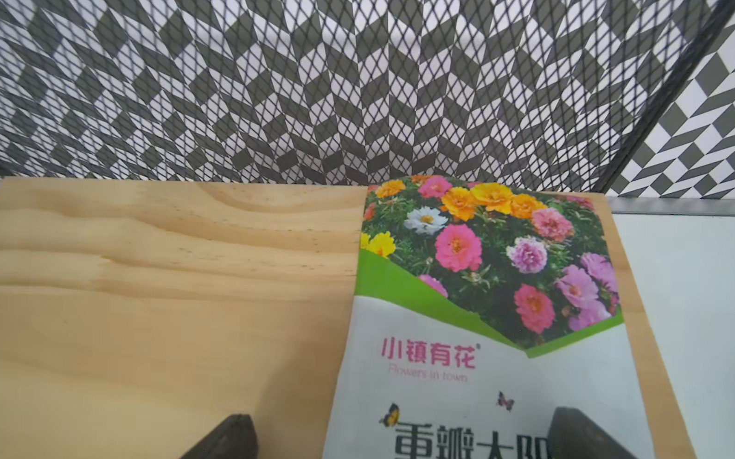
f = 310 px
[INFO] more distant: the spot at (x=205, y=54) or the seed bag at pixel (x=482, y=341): the spot at (x=205, y=54)
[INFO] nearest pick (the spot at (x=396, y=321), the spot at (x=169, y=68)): the spot at (x=396, y=321)
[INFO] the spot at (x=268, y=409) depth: 101mm
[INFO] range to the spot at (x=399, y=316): 114mm
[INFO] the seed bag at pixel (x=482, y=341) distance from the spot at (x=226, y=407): 90mm
